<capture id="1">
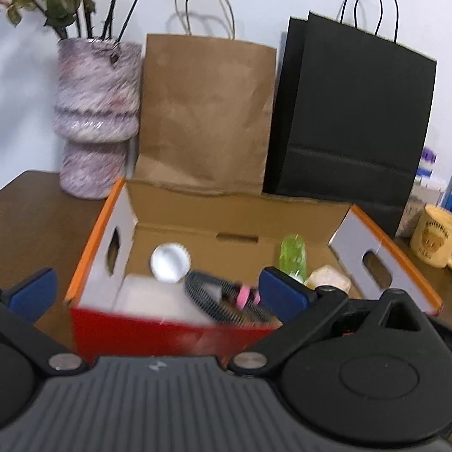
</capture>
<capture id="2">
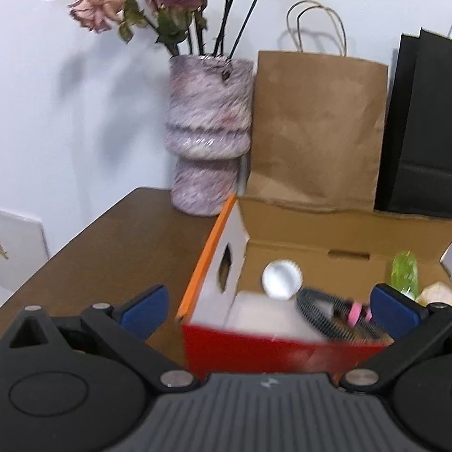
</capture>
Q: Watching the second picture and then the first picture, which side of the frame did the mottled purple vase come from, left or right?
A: right
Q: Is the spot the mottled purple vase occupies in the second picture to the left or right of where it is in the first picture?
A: right
